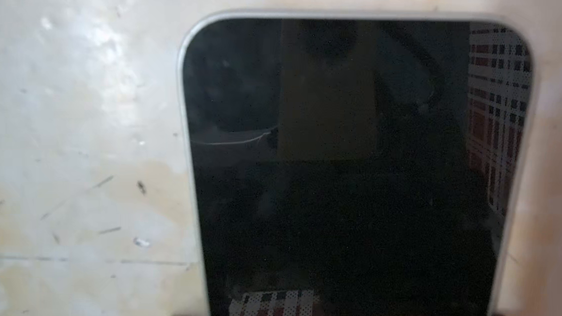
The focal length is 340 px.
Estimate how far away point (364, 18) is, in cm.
7.0
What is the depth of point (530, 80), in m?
0.075
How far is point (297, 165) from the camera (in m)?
0.080
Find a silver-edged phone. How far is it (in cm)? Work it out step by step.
Pixel: (352, 174)
Endpoints: (200, 237), (504, 237)
Size in pixels = 504 - 200 = 304 px
Physical size ≈ 7.8 cm
Depth = focal length * physical size / size in pixels = 340 * 7.8 / 304 = 8.7 cm
